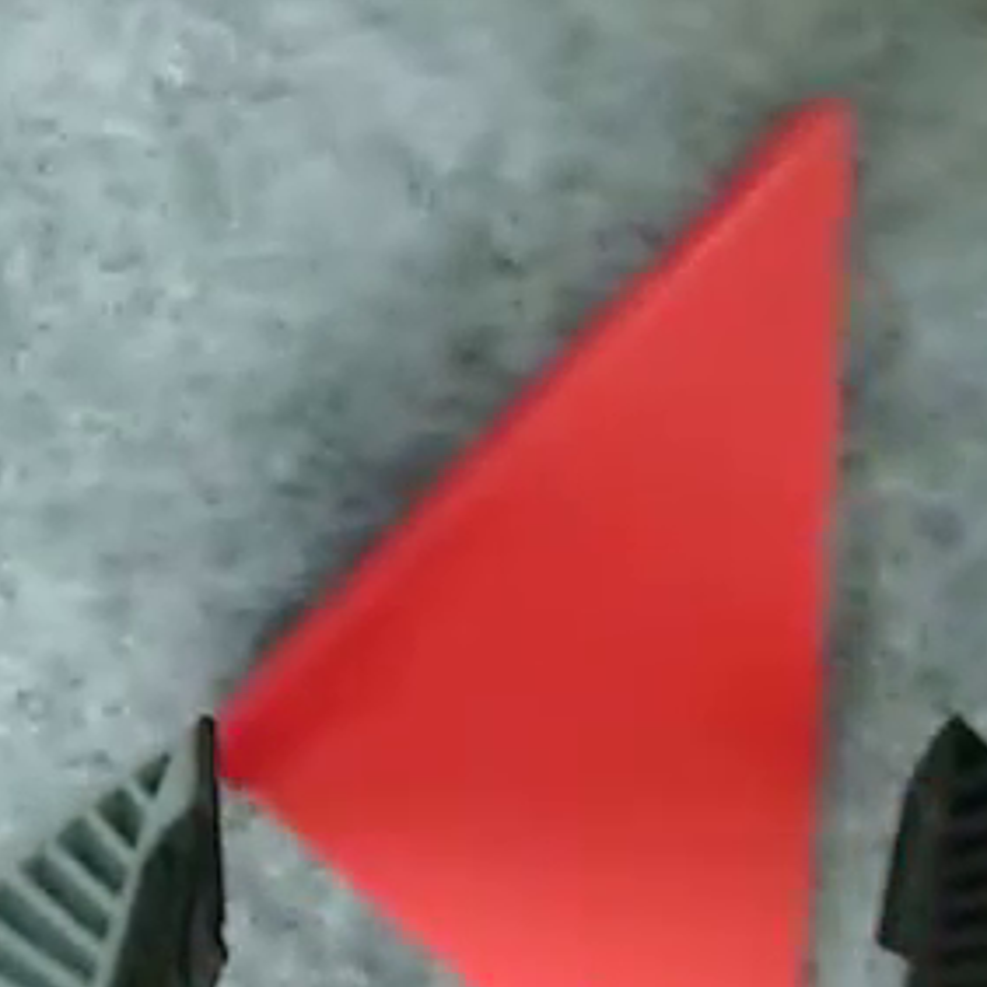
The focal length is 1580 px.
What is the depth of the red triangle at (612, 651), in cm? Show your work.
Physical size ≈ 4.3 cm
Endpoints: (297, 633), (817, 663)
Apparent size = sqrt((817 - 297)^2 + (663 - 633)^2) = 521 px
Distance = focal length * physical size / apparent size = 1580 * 4.3 / 521 = 13.0 cm
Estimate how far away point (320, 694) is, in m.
0.131
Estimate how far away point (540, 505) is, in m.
0.127
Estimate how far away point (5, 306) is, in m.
0.130
